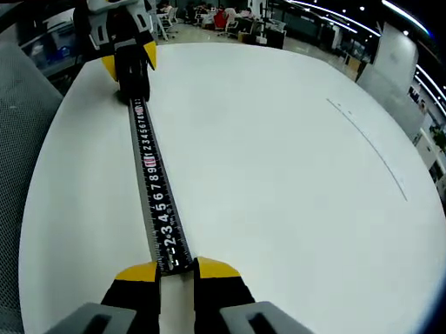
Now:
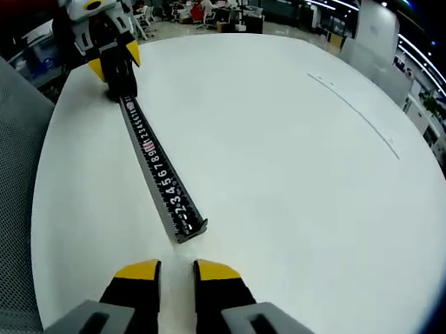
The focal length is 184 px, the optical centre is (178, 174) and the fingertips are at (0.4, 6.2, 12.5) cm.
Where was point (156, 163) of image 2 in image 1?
[153, 183]
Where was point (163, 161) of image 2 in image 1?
[161, 183]
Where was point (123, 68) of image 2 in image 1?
[137, 69]
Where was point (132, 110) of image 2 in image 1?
[140, 116]
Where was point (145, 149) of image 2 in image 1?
[146, 163]
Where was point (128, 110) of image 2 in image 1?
[136, 114]
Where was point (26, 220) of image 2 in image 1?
[18, 213]
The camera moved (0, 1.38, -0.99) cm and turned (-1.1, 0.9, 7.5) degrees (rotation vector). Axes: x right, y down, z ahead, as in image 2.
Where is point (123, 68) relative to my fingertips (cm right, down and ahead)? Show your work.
Match in image 1: (137, 69)
Lens distortion: too large to triangulate
Depth ≈ 24.0 cm
Right of the camera ≈ -8.4 cm
Down from the camera ≈ -16.3 cm
From the fingertips = (right, down, depth) - fingertips = (-8.4, -16.3, 24.0) - (0.4, 6.2, 12.5) = (-8.8, -22.5, 11.5) cm
Between the fingers? no
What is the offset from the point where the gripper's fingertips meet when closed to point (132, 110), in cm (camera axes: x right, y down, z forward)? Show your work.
Match in image 1: (140, 116)
Lens distortion: small
Corrected for the turn = (140, 116) rotated by (1.1, -0.9, -7.5) degrees = (129, 118)
Disparity in y = 118 - 110 = 8 px, too small to triangulate
Depth ≈ 23.3 cm
Right of the camera ≈ -6.3 cm
Down from the camera ≈ -8.6 cm
From the fingertips = (right, down, depth) - fingertips = (-6.3, -8.6, 23.3) - (0.4, 6.2, 12.5) = (-6.7, -14.8, 10.8) cm
Between the fingers? no
